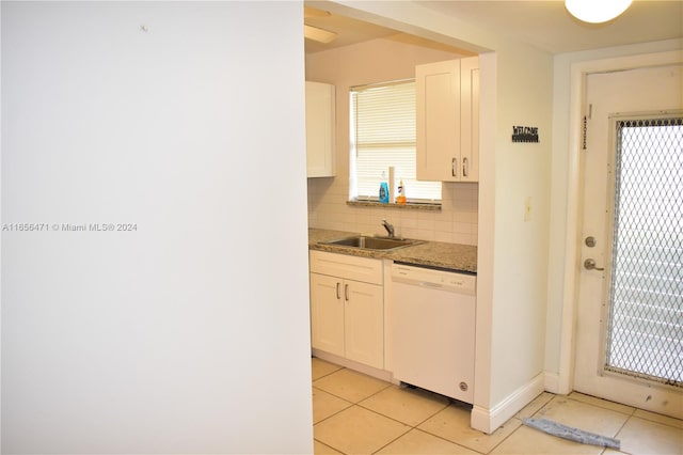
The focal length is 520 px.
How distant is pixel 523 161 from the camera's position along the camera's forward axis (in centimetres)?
321

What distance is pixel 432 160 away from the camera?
11.8 ft

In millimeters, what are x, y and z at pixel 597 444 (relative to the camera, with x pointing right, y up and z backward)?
(1432, -1216, -2924)

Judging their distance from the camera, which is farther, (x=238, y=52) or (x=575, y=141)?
(x=575, y=141)

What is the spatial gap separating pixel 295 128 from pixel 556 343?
8.69ft

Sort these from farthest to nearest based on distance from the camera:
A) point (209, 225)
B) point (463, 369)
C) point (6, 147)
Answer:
point (463, 369)
point (209, 225)
point (6, 147)

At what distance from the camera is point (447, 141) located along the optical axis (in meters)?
3.49

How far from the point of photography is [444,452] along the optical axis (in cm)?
290

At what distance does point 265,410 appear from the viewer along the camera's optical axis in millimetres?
1932

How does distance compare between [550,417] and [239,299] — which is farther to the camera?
[550,417]

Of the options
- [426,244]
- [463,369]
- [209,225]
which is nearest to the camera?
[209,225]

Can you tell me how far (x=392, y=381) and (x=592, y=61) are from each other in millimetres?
2539

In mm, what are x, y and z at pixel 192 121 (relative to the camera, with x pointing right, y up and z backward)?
(-473, 337, -1657)

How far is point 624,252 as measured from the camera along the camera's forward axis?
3.37 m

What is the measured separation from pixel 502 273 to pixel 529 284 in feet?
1.42

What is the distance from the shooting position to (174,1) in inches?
62.4

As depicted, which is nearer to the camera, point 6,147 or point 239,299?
point 6,147

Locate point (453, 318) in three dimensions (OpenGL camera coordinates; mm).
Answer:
(699, -572, -3270)

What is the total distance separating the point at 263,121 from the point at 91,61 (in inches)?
22.9

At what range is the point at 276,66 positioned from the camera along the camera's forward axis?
6.09 feet

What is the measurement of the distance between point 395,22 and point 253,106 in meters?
0.90

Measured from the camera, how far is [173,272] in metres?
1.65

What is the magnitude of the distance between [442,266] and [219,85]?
2.00 m
